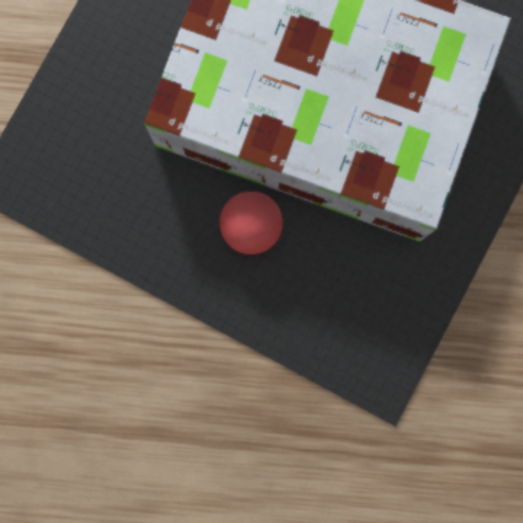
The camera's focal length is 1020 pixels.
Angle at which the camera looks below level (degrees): 85°
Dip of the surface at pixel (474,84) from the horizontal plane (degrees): 0°
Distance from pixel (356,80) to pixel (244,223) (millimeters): 118mm
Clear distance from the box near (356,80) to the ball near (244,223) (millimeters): 9mm
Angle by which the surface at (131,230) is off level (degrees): 0°
